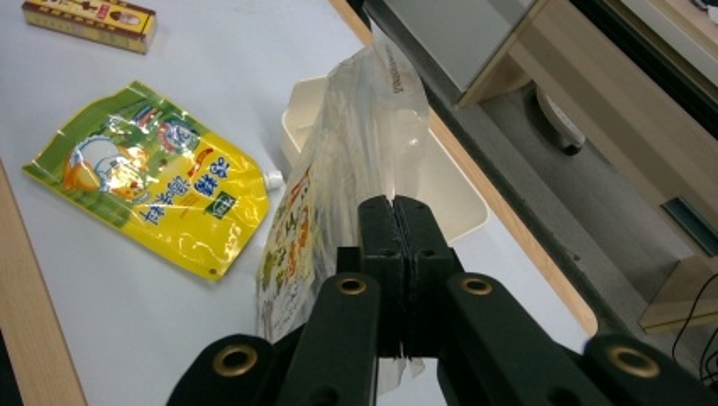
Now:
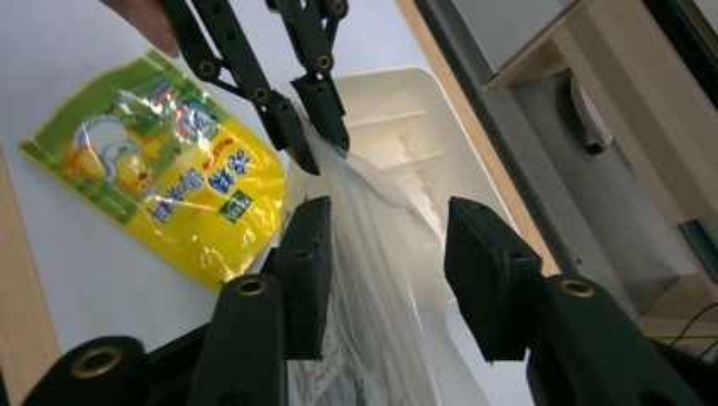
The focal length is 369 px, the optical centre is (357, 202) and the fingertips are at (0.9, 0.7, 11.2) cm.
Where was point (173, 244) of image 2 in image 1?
[165, 241]
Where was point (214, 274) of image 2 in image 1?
[205, 265]
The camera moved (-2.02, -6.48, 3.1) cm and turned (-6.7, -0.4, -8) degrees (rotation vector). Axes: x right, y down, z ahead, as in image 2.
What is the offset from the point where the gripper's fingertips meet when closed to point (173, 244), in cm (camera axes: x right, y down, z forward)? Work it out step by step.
Match in image 1: (165, 241)
Lens distortion: small
Corrected for the turn = (165, 241) rotated by (6.7, 0.4, 8) degrees = (168, 171)
Shift in y = 171 - 244 = -73 px
Pixels from centre = 171 - 202 = -31 px
Depth = (focal length * move down - pixels from centre * move ahead) / shift = (369 * (-6.48) - (-31) * 3.1) / (-73) = (-2391.12 - (-96.1)) / (-73) = -2295.02 / (-73) = 31.4 cm
Right of the camera = (x - centre x) * depth / focal length = (173 - 357) * 31.4 / 369 = -15.7 cm
Down from the camera = (y - centre y) * depth / focal length = (244 - 202) * 31.4 / 369 = 3.6 cm
From the fingertips = (right, down, depth) - fingertips = (-15.7, 3.6, 31.4) - (0.9, 0.7, 11.2) = (-16.6, 2.9, 20.2) cm
If I closed now, would that point be between the fingertips? no
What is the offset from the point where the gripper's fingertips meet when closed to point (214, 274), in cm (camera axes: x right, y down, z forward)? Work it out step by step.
Match in image 1: (205, 265)
Lens distortion: small
Corrected for the turn = (205, 265) rotated by (6.7, 0.4, 8) degrees = (205, 200)
Shift in y = 200 - 274 = -74 px
Pixels from centre = 200 - 202 = -2 px
Depth = (focal length * move down - pixels from centre * move ahead) / shift = (369 * (-6.48) - (-2) * 3.1) / (-74) = (-2391.12 - (-6.2)) / (-74) = -2384.92 / (-74) = 32.2 cm
Right of the camera ≈ -12.6 cm
Down from the camera ≈ 6.4 cm
From the fingertips = (right, down, depth) - fingertips = (-12.6, 6.4, 32.2) - (0.9, 0.7, 11.2) = (-13.5, 5.7, 21.0) cm
If I closed now, would that point be between the fingertips? no
